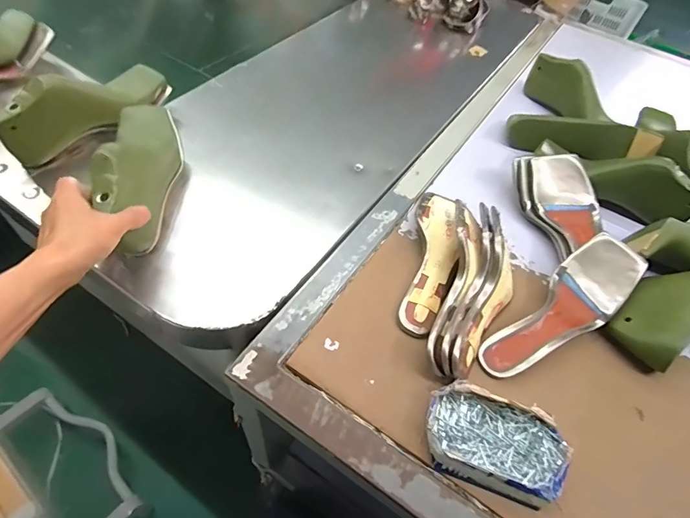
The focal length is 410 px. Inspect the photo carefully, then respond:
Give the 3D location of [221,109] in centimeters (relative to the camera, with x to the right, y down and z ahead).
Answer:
(-21.1, -25.5, 70.2)

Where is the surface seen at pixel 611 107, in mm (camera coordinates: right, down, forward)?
(669, -380, 1037)

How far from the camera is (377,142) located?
0.682 meters

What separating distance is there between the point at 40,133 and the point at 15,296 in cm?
33.3

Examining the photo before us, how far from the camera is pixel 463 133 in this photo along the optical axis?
28.56 inches

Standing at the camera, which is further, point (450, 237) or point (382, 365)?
point (450, 237)

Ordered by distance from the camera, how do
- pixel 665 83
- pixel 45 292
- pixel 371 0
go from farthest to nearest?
pixel 371 0, pixel 665 83, pixel 45 292

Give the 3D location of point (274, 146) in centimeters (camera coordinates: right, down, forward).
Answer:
(-11.3, -18.1, 66.6)

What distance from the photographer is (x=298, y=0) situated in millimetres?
1238

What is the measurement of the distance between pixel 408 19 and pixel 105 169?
0.857 m

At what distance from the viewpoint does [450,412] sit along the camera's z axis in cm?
40.8

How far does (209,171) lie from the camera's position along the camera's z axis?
0.623 meters

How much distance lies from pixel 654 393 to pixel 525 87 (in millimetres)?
605

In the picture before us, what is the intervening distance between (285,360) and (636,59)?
115.4 cm

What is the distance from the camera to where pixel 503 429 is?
15.77 inches

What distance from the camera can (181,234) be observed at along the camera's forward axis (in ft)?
1.838

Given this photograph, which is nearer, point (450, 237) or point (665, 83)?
point (450, 237)

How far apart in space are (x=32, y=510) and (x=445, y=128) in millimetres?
868

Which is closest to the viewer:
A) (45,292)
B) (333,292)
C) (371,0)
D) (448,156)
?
(45,292)

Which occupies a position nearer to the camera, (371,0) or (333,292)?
(333,292)

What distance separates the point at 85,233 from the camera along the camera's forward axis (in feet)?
1.287

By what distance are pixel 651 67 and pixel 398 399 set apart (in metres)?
1.095

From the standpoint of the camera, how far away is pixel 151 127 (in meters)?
0.574
